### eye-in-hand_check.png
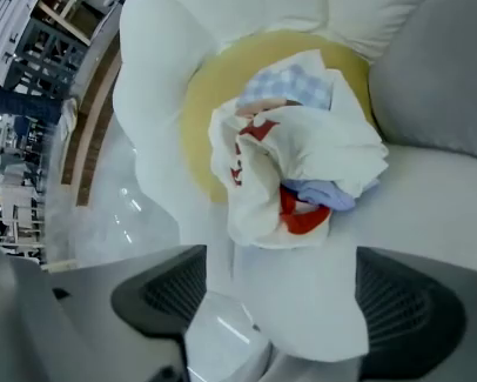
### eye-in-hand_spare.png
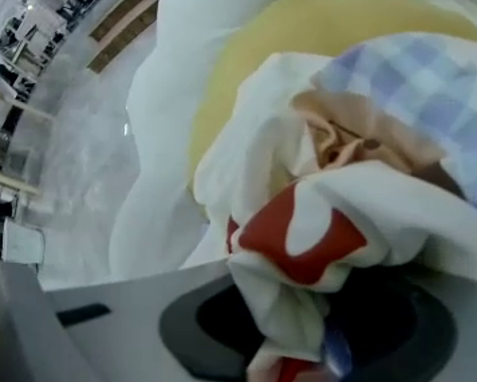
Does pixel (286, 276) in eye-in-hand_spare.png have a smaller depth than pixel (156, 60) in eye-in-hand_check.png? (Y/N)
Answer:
Y
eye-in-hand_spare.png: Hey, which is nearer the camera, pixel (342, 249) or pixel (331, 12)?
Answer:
pixel (342, 249)
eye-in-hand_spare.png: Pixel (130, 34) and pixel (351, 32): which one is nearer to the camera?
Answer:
pixel (351, 32)
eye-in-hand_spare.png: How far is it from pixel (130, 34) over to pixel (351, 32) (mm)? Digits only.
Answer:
1282
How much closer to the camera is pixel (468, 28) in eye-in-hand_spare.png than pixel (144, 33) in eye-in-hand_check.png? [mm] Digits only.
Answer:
183
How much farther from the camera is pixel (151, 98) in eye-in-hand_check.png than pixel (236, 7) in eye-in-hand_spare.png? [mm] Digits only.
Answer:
125
